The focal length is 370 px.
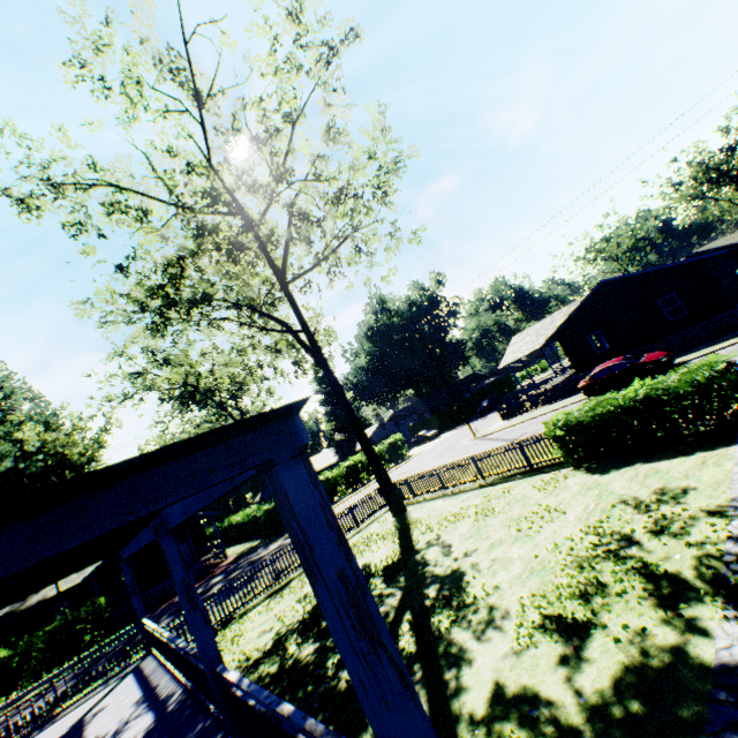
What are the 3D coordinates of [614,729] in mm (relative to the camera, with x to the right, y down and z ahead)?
(2726, 4009, 4105)

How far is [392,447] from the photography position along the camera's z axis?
44906 mm

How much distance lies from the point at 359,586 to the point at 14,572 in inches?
64.3

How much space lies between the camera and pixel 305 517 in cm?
223

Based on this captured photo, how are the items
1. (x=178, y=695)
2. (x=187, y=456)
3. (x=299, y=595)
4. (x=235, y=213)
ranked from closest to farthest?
(x=187, y=456), (x=178, y=695), (x=299, y=595), (x=235, y=213)

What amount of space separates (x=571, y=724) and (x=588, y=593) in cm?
245

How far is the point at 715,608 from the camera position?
16.1 ft

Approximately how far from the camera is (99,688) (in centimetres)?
1137

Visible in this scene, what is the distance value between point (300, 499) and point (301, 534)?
0.20m

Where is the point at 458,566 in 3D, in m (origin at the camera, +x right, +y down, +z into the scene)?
(2.39, 5.28, 9.86)

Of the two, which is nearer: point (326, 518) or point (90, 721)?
point (326, 518)

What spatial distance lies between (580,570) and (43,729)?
14897mm

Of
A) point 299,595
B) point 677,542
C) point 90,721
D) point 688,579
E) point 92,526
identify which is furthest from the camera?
point 299,595

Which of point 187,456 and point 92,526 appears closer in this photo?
point 92,526

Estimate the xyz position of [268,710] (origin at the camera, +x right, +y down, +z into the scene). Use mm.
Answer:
(-1131, 3833, 4137)

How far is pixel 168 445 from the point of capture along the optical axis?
1.87 m

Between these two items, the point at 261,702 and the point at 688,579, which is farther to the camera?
the point at 688,579

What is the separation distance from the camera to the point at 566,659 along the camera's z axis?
5.32 m

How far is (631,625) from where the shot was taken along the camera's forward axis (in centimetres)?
533

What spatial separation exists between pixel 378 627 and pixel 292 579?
1715cm

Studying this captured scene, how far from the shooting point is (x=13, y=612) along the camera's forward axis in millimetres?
30031

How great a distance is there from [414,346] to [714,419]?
6587 cm

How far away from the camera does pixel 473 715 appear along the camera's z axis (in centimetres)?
517
